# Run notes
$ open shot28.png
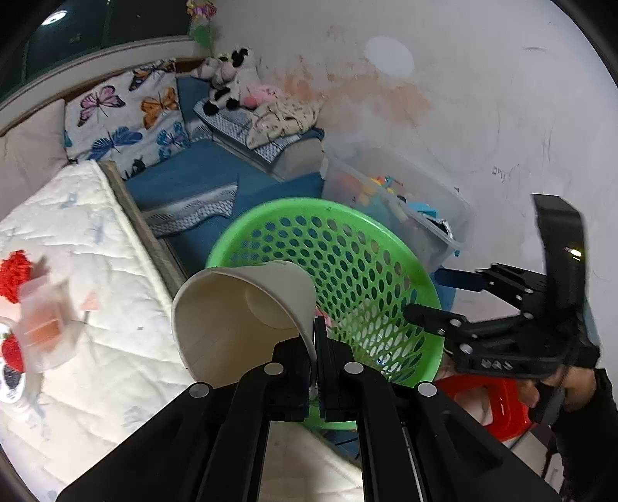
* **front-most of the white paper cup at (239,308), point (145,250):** white paper cup at (239,308)
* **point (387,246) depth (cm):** 32
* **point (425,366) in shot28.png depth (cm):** 21
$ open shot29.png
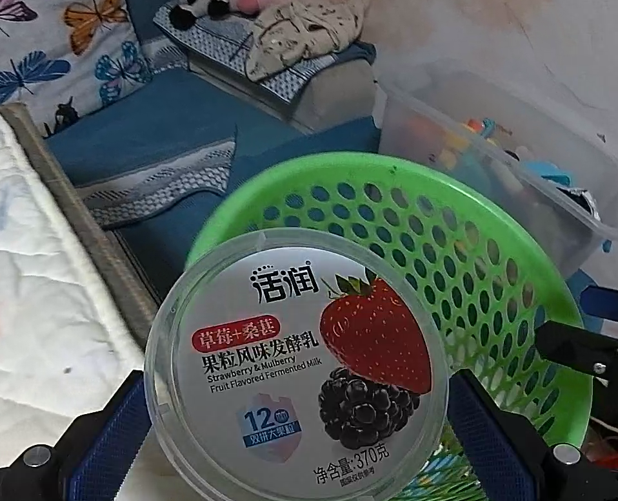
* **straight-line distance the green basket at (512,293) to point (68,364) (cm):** 31
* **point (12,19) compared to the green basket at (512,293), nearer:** green basket at (512,293)
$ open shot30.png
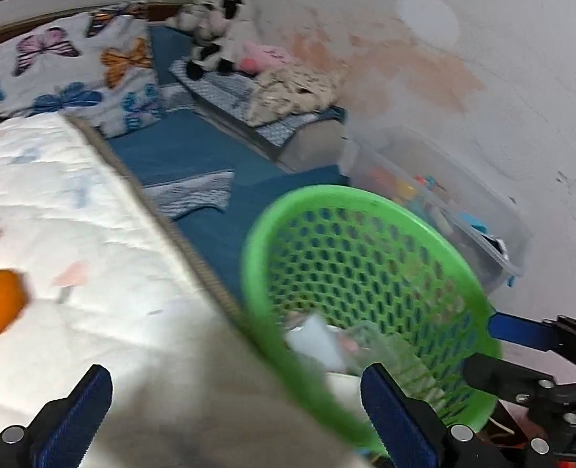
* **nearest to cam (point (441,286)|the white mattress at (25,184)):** white mattress at (25,184)
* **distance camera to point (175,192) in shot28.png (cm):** 73
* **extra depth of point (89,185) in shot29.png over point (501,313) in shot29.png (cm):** 41
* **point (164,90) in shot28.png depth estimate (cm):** 68
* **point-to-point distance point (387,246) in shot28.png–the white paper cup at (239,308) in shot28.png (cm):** 24
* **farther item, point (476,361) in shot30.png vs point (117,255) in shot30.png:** point (117,255) in shot30.png
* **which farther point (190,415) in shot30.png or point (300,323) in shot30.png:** point (300,323) in shot30.png
